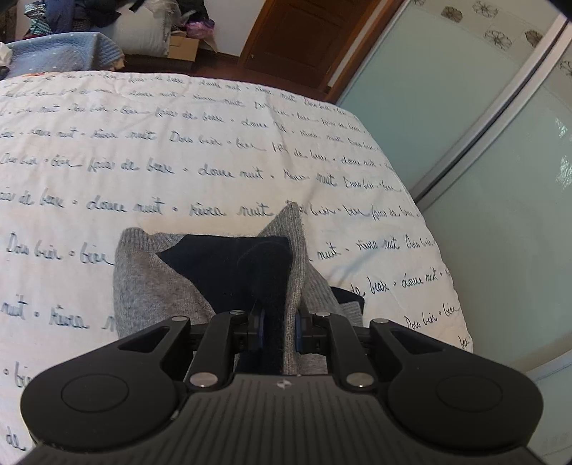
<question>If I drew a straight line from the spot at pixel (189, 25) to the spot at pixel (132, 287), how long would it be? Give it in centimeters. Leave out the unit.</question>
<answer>199.2</answer>
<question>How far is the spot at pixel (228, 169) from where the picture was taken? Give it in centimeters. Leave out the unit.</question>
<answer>35.9</answer>
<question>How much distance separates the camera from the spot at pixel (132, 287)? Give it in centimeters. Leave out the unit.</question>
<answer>19.5</answer>
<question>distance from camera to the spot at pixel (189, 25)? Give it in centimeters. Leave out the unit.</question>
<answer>133.5</answer>
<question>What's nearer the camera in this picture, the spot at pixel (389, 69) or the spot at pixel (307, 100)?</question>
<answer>spot at pixel (307, 100)</answer>
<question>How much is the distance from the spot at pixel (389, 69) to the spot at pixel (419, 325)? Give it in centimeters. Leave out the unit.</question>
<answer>117.3</answer>
